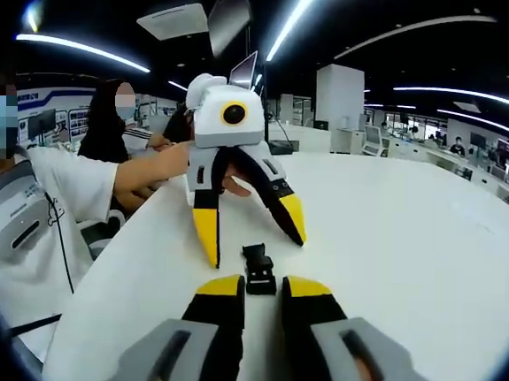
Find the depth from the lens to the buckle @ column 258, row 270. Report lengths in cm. About 13.1 cm.
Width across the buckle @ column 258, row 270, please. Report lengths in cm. About 1.9 cm.
